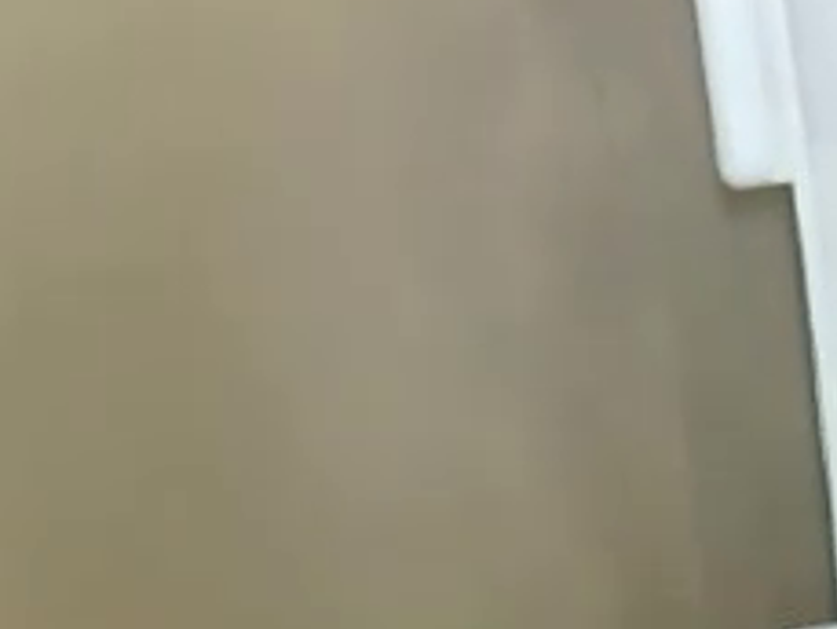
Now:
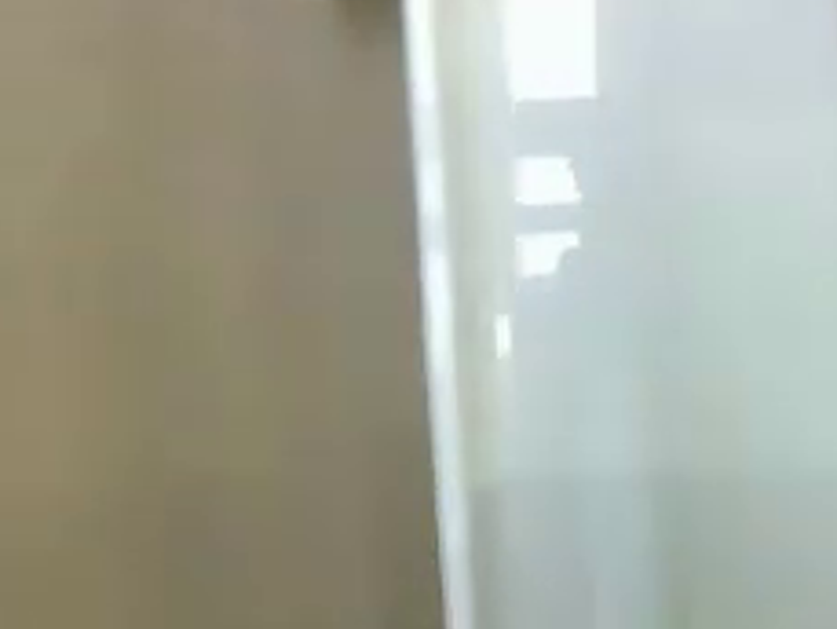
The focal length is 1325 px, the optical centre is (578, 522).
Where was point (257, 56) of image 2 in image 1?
[672, 226]
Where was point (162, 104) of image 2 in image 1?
[608, 260]
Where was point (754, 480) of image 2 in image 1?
out of view
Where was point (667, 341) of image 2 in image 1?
out of view
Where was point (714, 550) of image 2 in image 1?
out of view
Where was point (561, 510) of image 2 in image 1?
out of view
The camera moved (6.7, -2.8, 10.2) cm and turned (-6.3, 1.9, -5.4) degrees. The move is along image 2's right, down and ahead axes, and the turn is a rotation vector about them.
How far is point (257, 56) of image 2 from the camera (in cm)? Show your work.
In image 1: (672, 226)
Lens distortion: too large to triangulate
Estimated depth ≈ 18.6 cm
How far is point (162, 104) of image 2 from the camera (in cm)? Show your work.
In image 1: (608, 260)
Lens distortion: too large to triangulate
Estimated depth ≈ 18.8 cm
